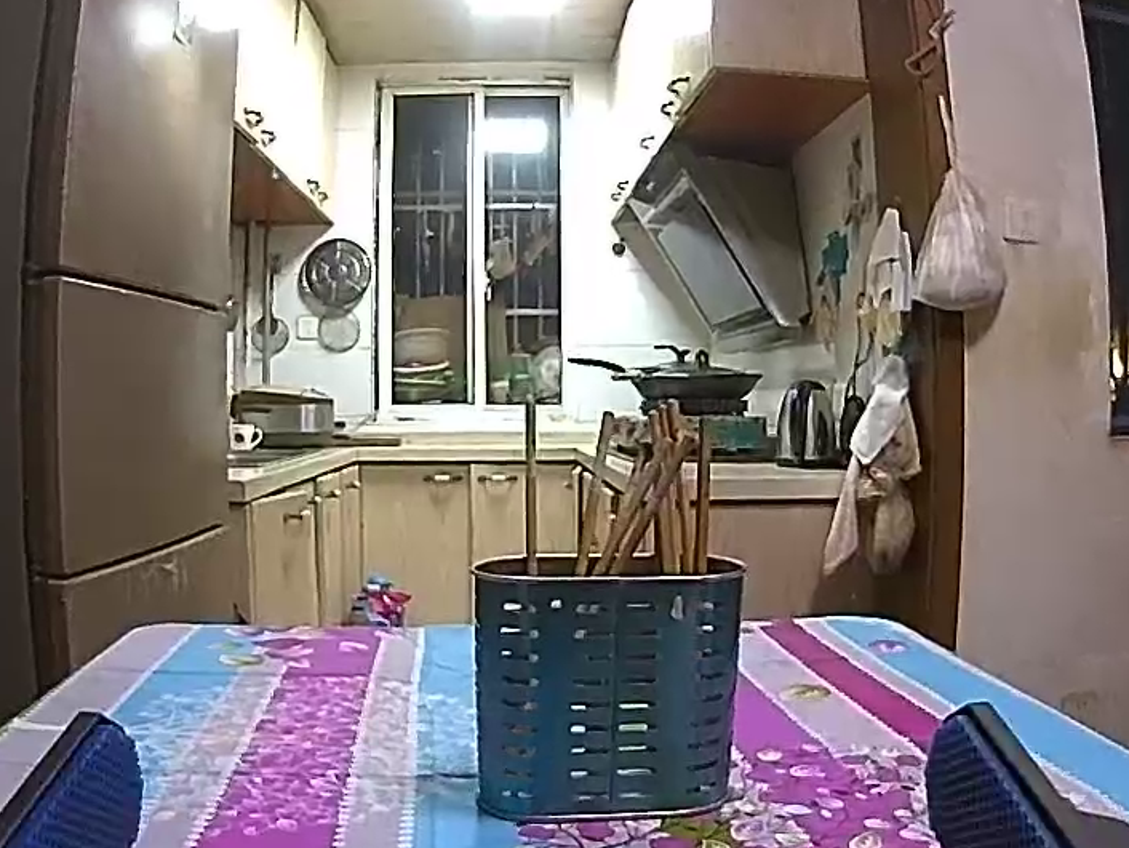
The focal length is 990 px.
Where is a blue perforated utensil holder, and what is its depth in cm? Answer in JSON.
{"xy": [608, 684], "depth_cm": 51.5}
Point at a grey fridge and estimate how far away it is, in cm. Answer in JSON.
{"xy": [13, 28], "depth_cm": 101.4}
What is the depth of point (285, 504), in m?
2.237
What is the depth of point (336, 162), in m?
3.811
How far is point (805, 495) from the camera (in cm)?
197.6
